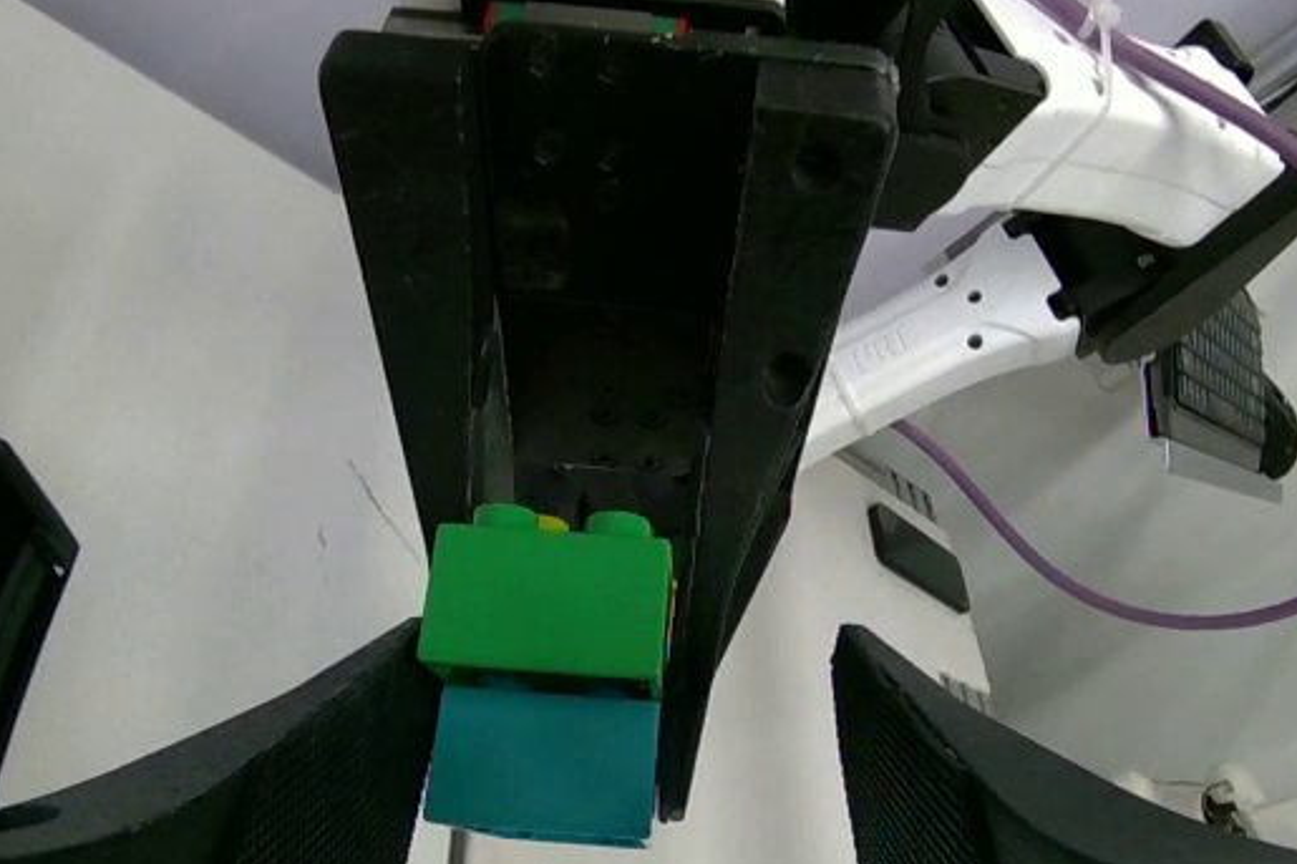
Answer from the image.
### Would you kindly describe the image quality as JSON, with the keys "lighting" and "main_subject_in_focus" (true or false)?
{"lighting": "bright indoor light", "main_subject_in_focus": true}

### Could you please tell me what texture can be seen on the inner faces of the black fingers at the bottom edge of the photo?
They have a fine, ridged or mesh-like texture.

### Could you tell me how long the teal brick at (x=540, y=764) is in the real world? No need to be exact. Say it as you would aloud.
One inch.

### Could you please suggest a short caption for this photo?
Robot gripper with toy bricks

